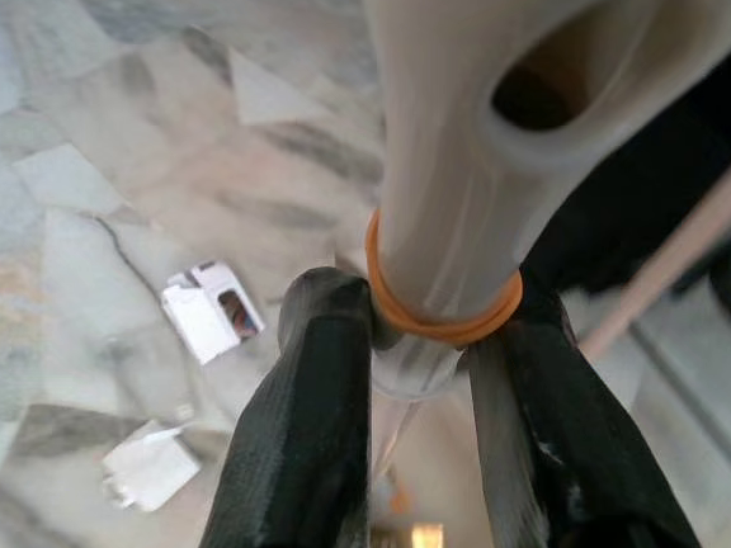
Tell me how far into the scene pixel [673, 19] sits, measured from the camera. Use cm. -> About 6.5 centimeters.
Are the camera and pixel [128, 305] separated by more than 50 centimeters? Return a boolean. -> True
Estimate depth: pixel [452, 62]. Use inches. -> About 2.7 inches.
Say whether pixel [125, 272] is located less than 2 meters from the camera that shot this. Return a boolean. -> True
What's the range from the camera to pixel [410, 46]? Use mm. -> About 69 millimeters.
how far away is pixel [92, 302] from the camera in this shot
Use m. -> About 0.843 meters.
